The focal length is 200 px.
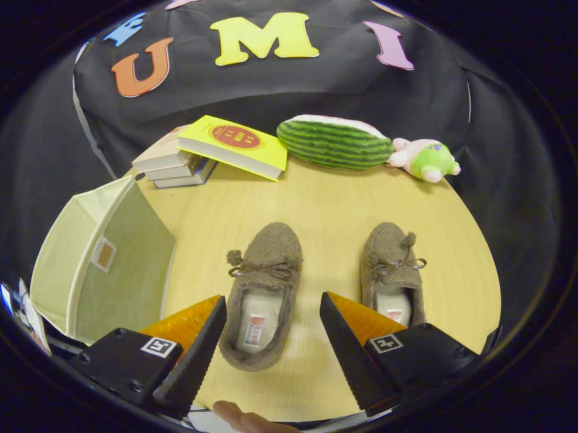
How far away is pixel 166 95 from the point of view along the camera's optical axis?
51.2 cm

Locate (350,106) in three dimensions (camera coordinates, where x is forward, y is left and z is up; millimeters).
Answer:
(605, -238, 470)

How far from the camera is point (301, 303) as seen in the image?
0.250 m

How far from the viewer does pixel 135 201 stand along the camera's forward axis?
22.0 cm

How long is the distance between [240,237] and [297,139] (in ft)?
0.997

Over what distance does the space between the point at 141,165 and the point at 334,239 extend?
1.665 feet

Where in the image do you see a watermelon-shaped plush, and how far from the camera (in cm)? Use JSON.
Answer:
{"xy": [333, 143], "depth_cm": 41.7}

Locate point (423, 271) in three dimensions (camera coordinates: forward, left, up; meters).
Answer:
(0.263, -0.229, -0.101)

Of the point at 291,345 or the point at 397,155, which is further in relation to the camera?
the point at 397,155

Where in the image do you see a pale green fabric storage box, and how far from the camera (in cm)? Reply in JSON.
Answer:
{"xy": [104, 264], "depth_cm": 14.6}

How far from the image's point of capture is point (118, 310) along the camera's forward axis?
0.473 ft

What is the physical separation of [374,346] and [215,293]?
0.849 ft

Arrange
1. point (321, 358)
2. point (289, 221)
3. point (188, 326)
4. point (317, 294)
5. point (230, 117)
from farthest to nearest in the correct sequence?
point (230, 117), point (289, 221), point (317, 294), point (321, 358), point (188, 326)

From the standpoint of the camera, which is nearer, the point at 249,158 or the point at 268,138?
the point at 249,158

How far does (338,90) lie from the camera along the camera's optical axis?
55.6cm

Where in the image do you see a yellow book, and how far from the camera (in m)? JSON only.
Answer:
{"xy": [233, 145], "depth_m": 0.428}

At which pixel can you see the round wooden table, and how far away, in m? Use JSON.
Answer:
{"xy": [324, 198], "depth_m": 0.416}

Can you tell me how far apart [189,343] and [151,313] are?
0.759ft

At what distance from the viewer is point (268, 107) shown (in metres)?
0.609

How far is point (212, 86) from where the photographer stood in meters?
0.524

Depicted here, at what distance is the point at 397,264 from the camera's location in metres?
0.209
